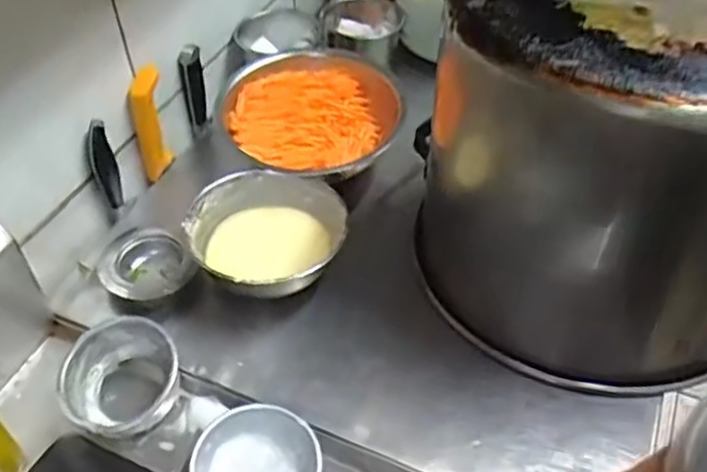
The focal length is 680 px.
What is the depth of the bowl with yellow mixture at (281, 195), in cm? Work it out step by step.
Edges: (181, 226), (347, 226)
Actual span ≈ 17.6 cm
Span in the image = 347 - 181 = 166 px
Depth = focal length · actual span / span in the image = 680 · 17.6 / 166 = 72.1 cm
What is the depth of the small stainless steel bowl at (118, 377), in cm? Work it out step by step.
Edges: (57, 378), (179, 378)
Actual span ≈ 11.6 cm
Span in the image = 179 - 57 = 122 px
Depth = focal length · actual span / span in the image = 680 · 11.6 / 122 = 64.7 cm
